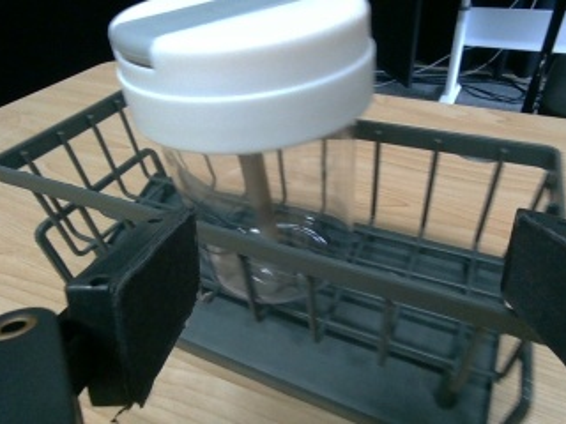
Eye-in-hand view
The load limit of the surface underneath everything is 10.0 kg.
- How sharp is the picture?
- The picture is rather soft and slightly blurry.
- Could you estimate how far the white lid at <248, 106> is from the camera (centimetres)?
- I'd estimate 10.2 centimetres.
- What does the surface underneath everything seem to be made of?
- It looks like light-coloured wood or a wood-effect board.
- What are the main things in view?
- Clear jar with white lid, dark wire basket, tabletop, black gripper fingers, cables
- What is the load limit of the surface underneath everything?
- The load limit of the surface is 10.0 kg.
